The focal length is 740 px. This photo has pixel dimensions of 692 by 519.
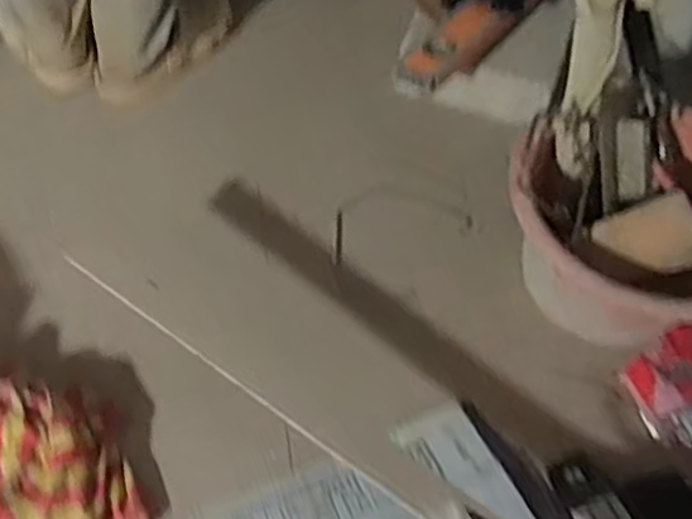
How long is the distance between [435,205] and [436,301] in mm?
115

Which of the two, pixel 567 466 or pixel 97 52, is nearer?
pixel 567 466

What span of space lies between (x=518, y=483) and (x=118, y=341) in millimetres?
415

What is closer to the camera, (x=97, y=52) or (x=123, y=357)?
(x=123, y=357)

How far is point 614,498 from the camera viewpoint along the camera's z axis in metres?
0.74

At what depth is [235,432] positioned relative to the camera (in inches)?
29.39

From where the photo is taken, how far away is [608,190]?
790 mm

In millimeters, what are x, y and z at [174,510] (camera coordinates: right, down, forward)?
(-164, 234, 700)

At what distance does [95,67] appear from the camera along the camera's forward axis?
37.43 inches

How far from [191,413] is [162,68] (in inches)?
19.16

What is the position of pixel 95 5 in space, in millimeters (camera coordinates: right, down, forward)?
(-327, -333, 900)

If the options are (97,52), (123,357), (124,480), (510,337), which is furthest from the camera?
(97,52)

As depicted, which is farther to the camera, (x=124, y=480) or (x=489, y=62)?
(x=489, y=62)

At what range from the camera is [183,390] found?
0.76 m

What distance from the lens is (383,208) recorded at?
890 millimetres

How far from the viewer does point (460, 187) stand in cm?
91.3

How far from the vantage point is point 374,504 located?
73.2 cm

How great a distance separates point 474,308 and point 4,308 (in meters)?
0.53

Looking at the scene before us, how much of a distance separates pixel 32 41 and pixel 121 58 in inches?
4.84

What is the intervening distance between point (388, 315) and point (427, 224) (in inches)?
4.91

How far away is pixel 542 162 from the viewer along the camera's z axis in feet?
2.61

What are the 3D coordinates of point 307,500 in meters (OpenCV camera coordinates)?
(-0.042, 0.224, 0.724)

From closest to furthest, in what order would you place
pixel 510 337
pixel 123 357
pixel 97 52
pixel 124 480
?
pixel 124 480 < pixel 123 357 < pixel 510 337 < pixel 97 52
